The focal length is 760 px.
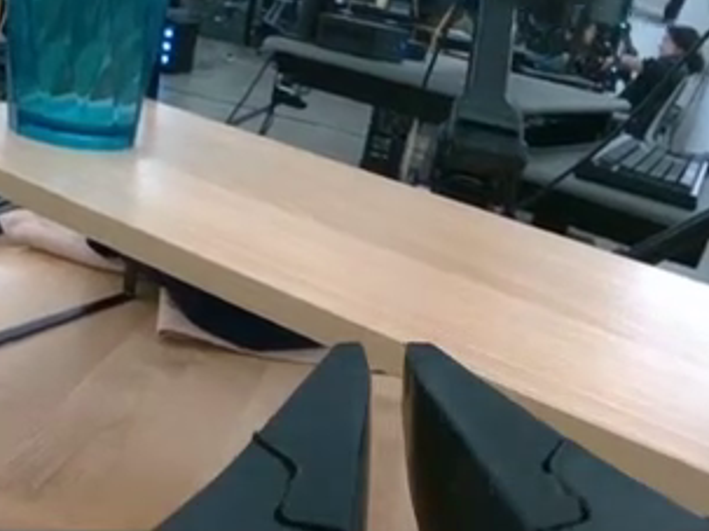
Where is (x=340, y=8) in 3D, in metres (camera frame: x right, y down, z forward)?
(-0.025, -0.437, 1.275)

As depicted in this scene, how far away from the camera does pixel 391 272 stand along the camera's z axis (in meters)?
0.297

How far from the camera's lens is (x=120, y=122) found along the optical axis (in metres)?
0.368

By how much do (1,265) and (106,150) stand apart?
22.1cm

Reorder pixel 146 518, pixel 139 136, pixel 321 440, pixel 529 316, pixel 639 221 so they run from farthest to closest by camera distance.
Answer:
1. pixel 639 221
2. pixel 139 136
3. pixel 146 518
4. pixel 529 316
5. pixel 321 440

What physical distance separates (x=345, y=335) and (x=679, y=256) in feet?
2.119

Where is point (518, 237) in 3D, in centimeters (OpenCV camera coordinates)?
(8.0, -1.4, 37.8)

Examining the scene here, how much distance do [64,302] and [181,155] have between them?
178mm

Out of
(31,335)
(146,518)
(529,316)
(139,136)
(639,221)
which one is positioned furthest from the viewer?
(639,221)

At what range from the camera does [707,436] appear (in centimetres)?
22.6

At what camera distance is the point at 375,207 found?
14.77 inches

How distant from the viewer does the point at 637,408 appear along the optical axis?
23.4 centimetres

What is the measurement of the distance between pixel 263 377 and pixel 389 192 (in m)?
0.154

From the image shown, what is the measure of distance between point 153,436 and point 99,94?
17.9cm

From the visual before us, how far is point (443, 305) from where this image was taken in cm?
27.7

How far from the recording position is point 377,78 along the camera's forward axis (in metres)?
1.227

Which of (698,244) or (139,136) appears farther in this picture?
(698,244)

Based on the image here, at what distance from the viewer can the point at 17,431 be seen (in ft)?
1.231

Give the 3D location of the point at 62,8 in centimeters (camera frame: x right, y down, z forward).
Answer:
(-13.5, -11.9, 33.9)

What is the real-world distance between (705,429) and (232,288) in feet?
0.520

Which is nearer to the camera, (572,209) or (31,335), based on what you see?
(31,335)

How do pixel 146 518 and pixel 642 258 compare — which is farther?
pixel 642 258

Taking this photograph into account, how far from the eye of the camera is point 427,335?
0.826 ft
